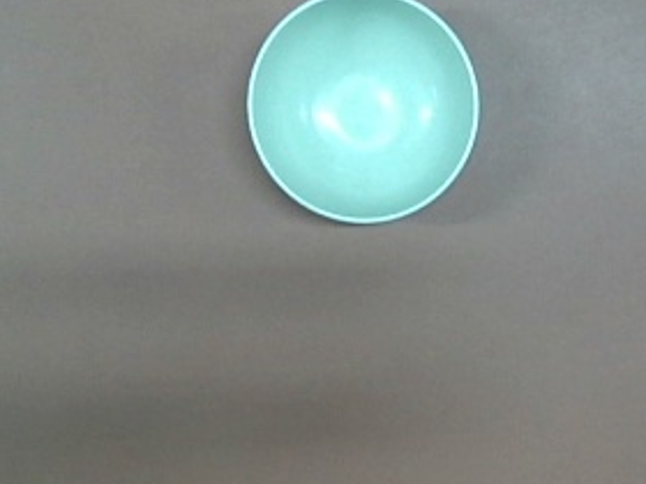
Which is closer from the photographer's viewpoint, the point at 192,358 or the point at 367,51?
the point at 367,51

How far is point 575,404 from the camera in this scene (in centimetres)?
58.0

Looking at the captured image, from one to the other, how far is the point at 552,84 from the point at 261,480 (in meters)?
0.329

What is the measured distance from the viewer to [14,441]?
0.634 metres

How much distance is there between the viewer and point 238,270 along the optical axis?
1.979 ft

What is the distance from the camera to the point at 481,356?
586mm

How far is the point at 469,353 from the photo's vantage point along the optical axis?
1.926 feet

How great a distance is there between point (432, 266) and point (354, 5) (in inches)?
6.71

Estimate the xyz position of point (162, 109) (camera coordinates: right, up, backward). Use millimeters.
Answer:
(-101, 85, -600)

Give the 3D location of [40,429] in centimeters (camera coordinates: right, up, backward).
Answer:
(-19.1, -12.9, -63.1)

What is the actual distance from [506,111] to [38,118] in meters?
0.302

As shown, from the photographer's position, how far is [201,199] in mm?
602

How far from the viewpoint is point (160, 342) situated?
2.017 ft

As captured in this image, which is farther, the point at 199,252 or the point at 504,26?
the point at 199,252

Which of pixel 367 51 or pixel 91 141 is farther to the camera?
pixel 91 141

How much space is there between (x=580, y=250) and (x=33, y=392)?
0.381m

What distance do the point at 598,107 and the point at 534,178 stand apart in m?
0.061

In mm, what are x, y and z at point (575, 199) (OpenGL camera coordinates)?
(164, 28, -568)

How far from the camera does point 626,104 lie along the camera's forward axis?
558mm

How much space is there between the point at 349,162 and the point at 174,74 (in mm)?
126

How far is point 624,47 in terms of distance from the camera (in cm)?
55.5
